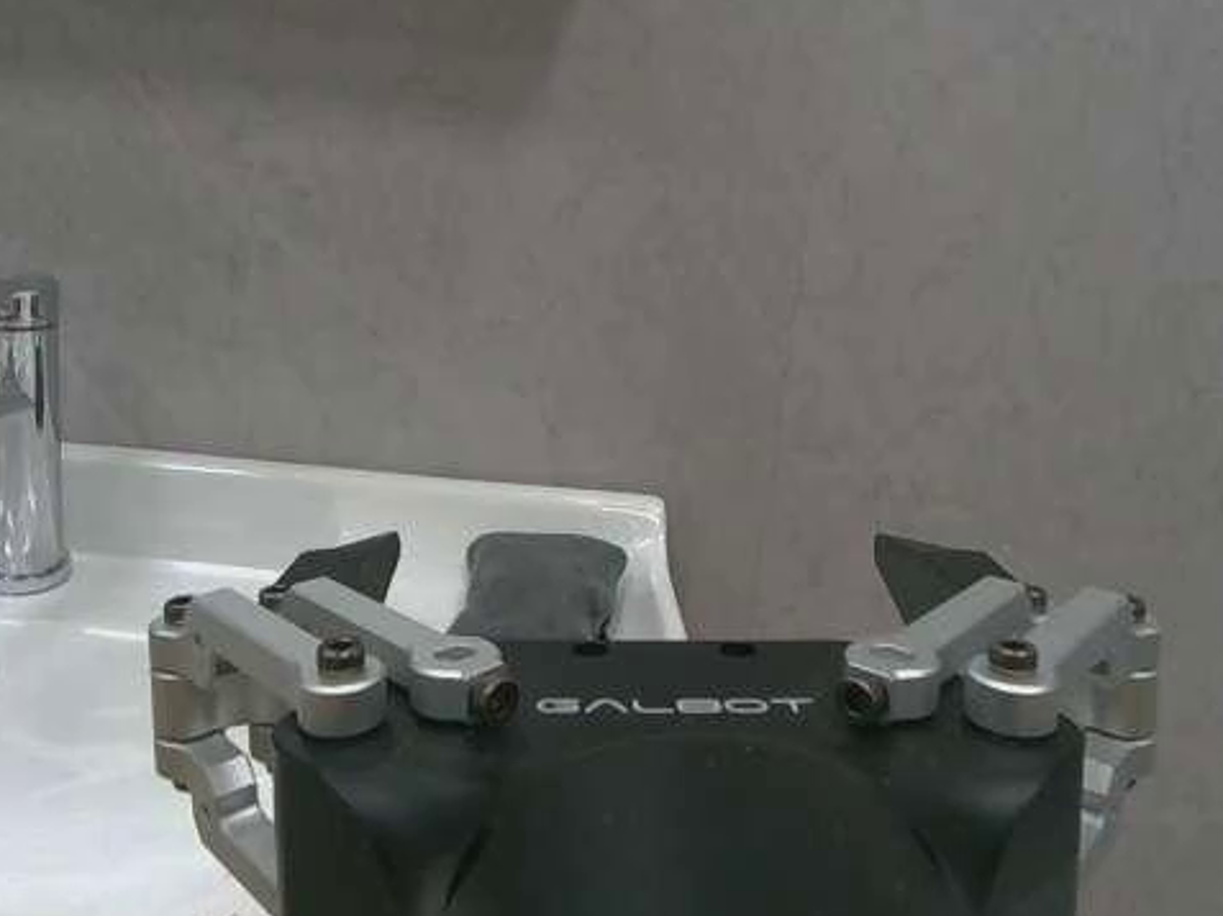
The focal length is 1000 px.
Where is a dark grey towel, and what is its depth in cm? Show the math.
Pixel: (542, 586)
Edge pixels: (470, 587), (616, 587)
Size in the image = 616 - 470 = 146 px
Physical size ≈ 8.6 cm
Depth = focal length × physical size / size in the image = 1000 × 8.6 / 146 = 58.9 cm
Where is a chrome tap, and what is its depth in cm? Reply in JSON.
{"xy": [14, 411], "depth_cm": 55.8}
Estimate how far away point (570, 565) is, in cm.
58.8
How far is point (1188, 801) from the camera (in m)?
0.750
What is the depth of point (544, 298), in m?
0.664
